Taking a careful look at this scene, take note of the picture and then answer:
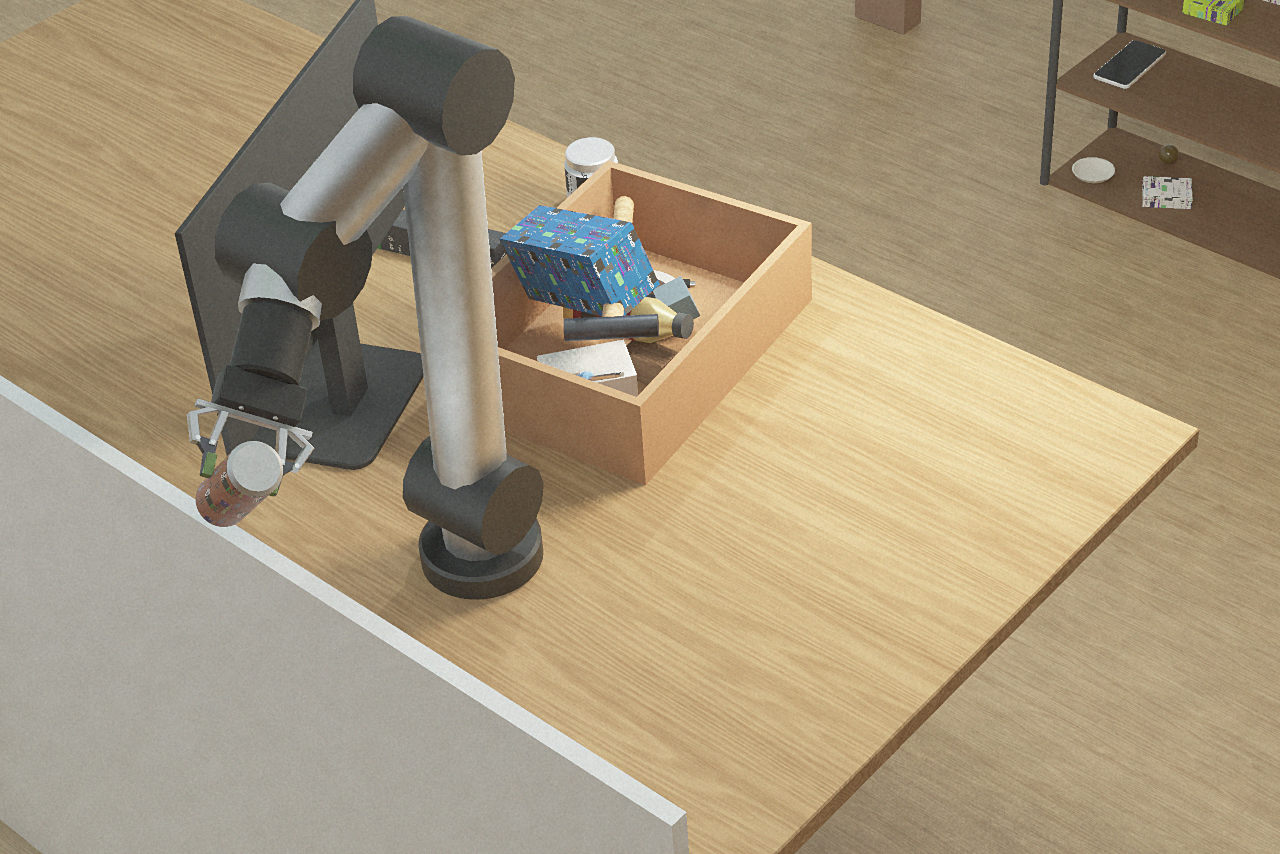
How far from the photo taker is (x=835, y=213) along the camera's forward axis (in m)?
4.447

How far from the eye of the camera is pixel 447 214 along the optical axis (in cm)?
217.3

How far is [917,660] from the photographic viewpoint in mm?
2357

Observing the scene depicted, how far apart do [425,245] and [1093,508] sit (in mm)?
836

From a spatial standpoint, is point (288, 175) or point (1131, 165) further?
point (1131, 165)

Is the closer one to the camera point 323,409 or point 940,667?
point 940,667

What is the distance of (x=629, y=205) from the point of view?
2837mm

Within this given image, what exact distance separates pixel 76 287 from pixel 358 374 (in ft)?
1.603

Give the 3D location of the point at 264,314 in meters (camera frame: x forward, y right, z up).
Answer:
(2.139, -0.360, 0.108)

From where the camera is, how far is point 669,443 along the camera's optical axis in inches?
102.73

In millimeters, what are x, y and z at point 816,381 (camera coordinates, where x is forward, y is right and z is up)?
(2716, 215, 55)

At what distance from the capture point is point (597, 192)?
286.9 cm

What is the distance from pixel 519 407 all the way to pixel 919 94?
235.5cm

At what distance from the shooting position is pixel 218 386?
6.980ft

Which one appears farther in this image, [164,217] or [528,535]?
[164,217]

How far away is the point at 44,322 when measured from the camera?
289.3 centimetres

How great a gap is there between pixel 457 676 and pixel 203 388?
814 millimetres
